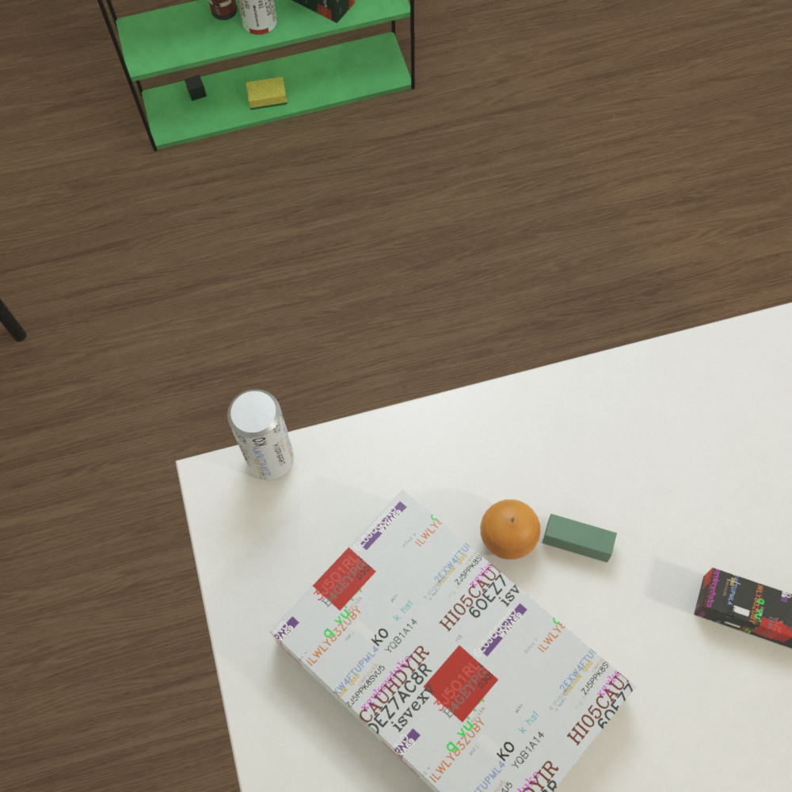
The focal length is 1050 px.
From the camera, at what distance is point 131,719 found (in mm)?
1896

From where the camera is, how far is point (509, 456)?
1.164m

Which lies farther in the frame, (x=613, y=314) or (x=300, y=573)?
(x=613, y=314)

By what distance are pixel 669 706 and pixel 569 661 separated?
123 millimetres

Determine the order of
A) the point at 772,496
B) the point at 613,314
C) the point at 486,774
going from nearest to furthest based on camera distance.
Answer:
the point at 486,774
the point at 772,496
the point at 613,314

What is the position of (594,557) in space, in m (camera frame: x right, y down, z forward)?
(0.210, 0.171, 1.111)

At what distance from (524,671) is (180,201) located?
1626mm

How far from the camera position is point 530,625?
1033 mm

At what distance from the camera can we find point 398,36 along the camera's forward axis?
253.1cm

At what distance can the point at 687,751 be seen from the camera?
3.392 feet

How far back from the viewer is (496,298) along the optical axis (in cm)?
223.1

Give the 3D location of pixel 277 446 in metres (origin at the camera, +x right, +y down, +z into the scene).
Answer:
(-0.122, 0.052, 1.082)

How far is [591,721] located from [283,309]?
1.399m

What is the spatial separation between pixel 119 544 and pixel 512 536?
1.171m

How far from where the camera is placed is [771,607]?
1051 millimetres

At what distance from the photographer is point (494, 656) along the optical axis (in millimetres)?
1021

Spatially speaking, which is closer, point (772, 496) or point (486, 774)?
point (486, 774)
